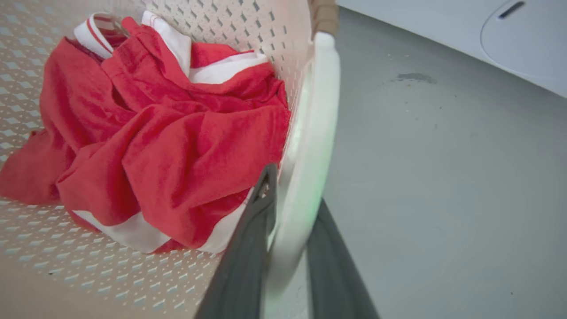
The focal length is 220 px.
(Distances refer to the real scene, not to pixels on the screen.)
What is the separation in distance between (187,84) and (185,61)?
0.023 m

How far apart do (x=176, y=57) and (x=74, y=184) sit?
13.3 centimetres

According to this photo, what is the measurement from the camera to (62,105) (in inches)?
7.66

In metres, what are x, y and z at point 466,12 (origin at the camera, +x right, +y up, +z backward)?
(0.173, 0.134, -0.194)

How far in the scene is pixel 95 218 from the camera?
17.1 centimetres

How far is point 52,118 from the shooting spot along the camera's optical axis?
19.2 cm

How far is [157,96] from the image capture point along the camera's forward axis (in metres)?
0.193

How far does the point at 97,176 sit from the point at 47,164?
8.1 centimetres

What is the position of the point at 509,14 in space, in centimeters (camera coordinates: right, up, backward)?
(19.9, 12.2, -17.6)

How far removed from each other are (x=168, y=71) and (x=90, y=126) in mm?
90

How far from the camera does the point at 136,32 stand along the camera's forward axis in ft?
0.646

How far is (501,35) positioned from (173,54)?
1.010ft

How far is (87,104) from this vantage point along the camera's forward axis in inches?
7.75

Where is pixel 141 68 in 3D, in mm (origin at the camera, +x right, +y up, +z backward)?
(-126, 80, -196)

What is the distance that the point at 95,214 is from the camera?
0.553 ft

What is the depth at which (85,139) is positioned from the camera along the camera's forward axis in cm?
19.2

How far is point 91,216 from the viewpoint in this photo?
0.174 metres

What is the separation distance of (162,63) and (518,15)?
313 millimetres
